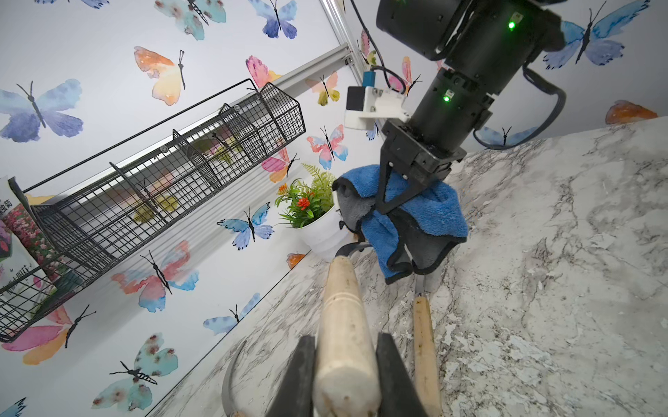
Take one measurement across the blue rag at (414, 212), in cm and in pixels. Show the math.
Real size ≈ 13.1 cm
Edges: (355, 233), (458, 198)
Size in pixels = √((458 - 355)² + (233 - 198)²) = 109 px
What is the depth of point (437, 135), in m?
0.205
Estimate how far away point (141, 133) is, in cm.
45.7
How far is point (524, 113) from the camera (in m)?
0.553
